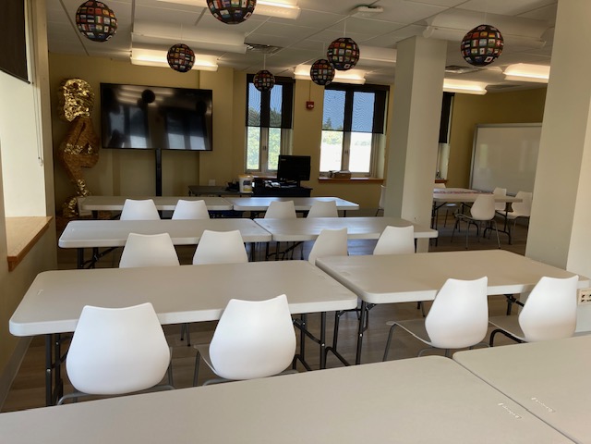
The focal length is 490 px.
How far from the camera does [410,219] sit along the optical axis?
6219mm

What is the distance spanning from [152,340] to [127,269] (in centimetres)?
98

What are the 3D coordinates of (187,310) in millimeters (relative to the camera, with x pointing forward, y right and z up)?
(2271, -501, -410)

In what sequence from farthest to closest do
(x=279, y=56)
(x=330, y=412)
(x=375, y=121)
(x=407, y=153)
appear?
(x=375, y=121)
(x=279, y=56)
(x=407, y=153)
(x=330, y=412)

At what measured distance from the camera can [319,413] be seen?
1460mm

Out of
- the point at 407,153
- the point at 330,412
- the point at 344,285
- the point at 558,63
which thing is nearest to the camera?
the point at 330,412

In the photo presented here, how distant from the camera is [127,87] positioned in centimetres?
823

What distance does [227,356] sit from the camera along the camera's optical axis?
218 cm

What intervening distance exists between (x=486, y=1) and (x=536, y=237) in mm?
2290

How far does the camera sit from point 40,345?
3.71 metres

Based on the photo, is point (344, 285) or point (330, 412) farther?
point (344, 285)

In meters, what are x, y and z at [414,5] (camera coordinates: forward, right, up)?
(4.72, 1.15, 2.09)

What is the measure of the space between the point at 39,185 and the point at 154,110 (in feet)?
14.2

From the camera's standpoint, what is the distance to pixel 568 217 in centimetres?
362

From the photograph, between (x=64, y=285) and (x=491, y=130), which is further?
(x=491, y=130)

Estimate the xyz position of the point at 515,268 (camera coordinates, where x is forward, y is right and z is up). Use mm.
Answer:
(3426, 1546, -327)

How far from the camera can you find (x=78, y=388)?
2.01 metres

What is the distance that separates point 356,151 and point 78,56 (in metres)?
5.77

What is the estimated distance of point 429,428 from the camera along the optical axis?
1405 millimetres

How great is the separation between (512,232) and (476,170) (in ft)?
7.66

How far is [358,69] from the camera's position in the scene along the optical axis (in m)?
8.57

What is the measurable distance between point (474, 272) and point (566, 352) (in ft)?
4.28
